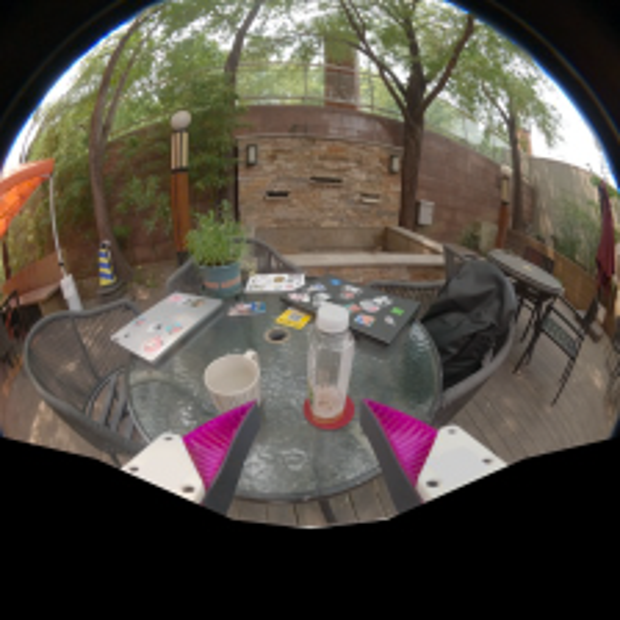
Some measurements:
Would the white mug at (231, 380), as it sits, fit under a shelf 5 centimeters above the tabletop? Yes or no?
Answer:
no
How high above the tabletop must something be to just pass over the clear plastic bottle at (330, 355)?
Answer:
18.8 centimeters
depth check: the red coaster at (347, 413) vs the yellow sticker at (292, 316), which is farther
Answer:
the yellow sticker
